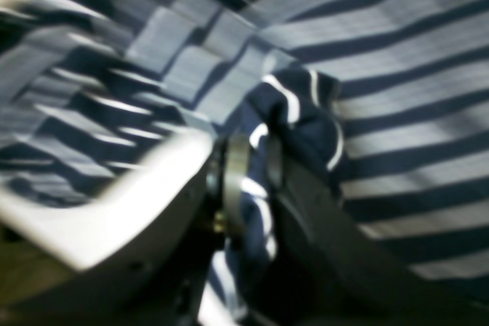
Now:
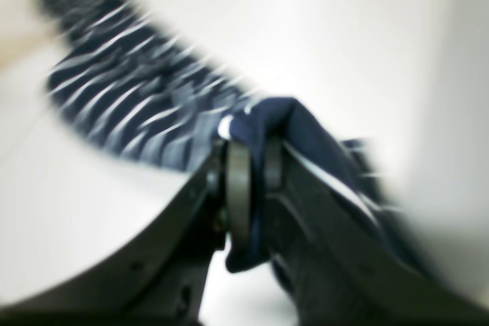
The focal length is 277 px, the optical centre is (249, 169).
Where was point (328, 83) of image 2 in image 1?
out of view
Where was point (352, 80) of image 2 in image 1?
out of view
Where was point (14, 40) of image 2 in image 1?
out of view
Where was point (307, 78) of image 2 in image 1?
out of view
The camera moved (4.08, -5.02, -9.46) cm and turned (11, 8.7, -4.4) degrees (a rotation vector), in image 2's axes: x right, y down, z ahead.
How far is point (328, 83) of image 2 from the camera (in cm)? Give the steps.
Same point in image 1: out of view, so can't triangulate
Depth by eye ~ 35.3 cm
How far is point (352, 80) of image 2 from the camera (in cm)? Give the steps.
Same point in image 1: out of view, so can't triangulate
Depth by eye ~ 35.3 cm
